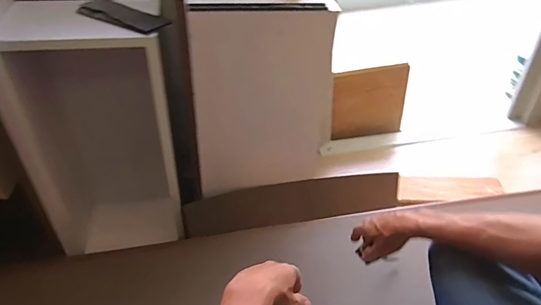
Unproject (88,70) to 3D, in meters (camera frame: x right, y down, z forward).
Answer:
(-0.484, -0.220, 1.072)

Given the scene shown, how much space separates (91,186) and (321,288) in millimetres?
715

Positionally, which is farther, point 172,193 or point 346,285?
point 172,193

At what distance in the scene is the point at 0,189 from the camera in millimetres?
1081

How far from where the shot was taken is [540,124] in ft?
5.122

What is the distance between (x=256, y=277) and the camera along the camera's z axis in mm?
427

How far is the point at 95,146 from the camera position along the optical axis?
1.130m

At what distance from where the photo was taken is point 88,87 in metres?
1.081

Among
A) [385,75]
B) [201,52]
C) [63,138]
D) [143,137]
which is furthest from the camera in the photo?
[385,75]

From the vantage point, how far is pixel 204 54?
33.14 inches

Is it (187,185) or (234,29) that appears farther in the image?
(187,185)

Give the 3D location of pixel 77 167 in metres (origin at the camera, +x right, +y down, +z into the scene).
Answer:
(-0.533, 0.041, 1.107)

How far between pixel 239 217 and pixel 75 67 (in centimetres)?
58.9

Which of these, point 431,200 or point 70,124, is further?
point 431,200

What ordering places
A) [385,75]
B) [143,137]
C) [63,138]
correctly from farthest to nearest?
[385,75], [143,137], [63,138]

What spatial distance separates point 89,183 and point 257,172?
48.5 cm

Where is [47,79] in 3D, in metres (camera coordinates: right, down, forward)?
(-0.551, -0.180, 0.994)

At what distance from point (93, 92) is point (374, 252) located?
2.781 feet

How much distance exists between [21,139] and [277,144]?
0.608 metres

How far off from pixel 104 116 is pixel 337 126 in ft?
2.841

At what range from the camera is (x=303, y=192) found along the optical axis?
3.743 ft

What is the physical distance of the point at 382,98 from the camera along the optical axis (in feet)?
5.107

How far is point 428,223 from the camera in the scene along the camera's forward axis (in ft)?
1.799
